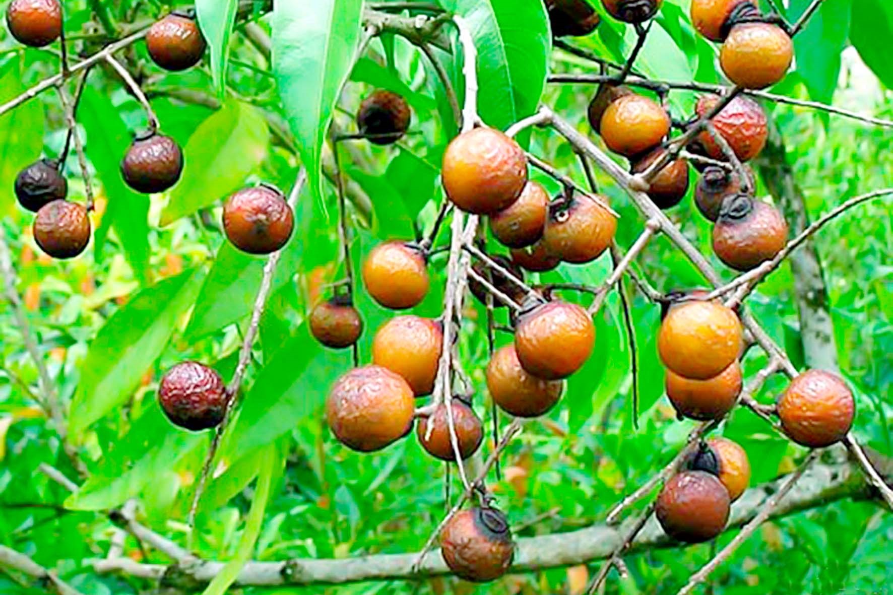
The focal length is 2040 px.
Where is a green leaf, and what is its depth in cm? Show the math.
Position in the image: (113, 185)
Edge pixels: (88, 86), (140, 281)
Apparent span = sqrt((140 - 88)**2 + (281 - 86)**2) = 202 px
True span ~ 6.5 cm
Distance = focal length * true span / apparent span = 2040 * 6.5 / 202 = 65.6 cm
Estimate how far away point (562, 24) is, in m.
0.502
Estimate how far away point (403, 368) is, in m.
0.417
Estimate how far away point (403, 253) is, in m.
0.432
